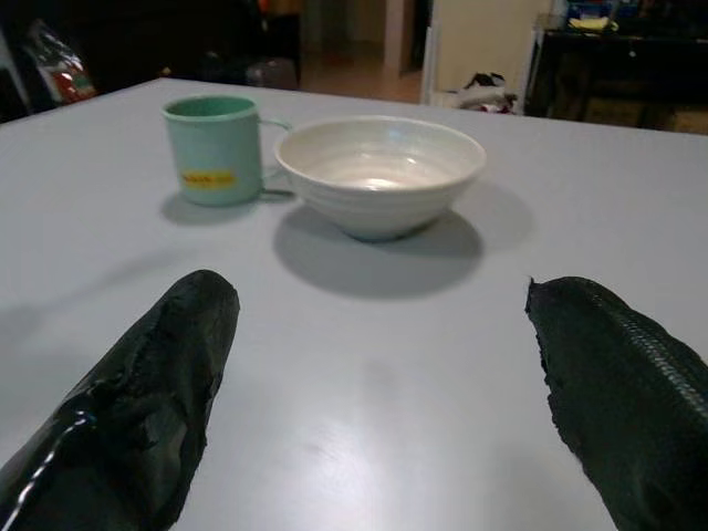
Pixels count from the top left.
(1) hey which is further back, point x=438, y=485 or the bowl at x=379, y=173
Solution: bowl at x=379, y=173
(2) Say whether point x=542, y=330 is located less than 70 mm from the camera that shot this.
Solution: no
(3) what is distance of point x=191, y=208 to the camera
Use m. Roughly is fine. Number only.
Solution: 0.40
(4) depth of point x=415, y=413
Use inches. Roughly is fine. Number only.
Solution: 9
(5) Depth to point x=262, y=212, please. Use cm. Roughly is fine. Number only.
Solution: 40
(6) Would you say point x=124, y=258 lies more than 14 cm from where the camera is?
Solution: yes
